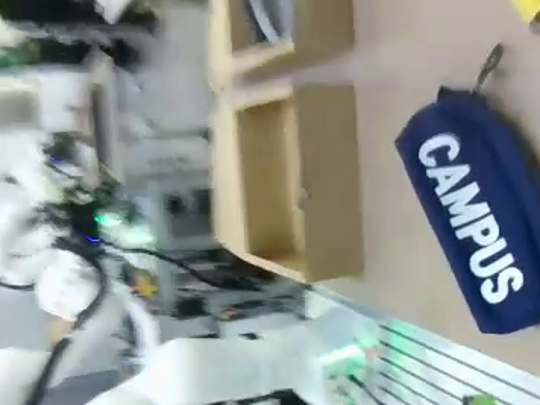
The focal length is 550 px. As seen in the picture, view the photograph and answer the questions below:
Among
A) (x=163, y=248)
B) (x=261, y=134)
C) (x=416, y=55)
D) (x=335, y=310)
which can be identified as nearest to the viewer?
(x=416, y=55)

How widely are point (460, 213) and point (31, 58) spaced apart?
488.2 centimetres

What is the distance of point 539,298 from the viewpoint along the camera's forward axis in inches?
15.07

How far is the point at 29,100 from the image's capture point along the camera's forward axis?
551.4cm

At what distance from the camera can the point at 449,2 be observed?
19.57 inches

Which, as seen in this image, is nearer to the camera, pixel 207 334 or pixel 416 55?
pixel 416 55

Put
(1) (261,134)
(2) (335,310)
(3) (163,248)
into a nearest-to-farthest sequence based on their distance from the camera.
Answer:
1. (1) (261,134)
2. (2) (335,310)
3. (3) (163,248)

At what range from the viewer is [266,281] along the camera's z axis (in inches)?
102.89

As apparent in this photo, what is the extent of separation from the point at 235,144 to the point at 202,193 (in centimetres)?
235.1

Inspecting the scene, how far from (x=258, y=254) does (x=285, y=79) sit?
267mm

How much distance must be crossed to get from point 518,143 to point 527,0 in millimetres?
126

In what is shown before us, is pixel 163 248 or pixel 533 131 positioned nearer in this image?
pixel 533 131

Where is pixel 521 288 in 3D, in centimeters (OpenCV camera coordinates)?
(19.8, 6.4, 39.5)

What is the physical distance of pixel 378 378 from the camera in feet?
2.960

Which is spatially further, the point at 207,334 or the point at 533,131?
the point at 207,334

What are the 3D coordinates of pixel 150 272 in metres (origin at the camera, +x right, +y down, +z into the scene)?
(-0.527, 0.302, 2.353)

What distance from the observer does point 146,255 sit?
92.36 inches

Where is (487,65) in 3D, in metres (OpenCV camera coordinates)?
(0.193, -0.127, 0.455)

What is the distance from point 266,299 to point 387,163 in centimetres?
205.8

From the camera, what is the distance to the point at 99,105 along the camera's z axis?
229.1cm

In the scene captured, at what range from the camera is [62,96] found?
18.614 feet

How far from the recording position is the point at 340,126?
2.147 feet

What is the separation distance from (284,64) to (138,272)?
1.919 meters
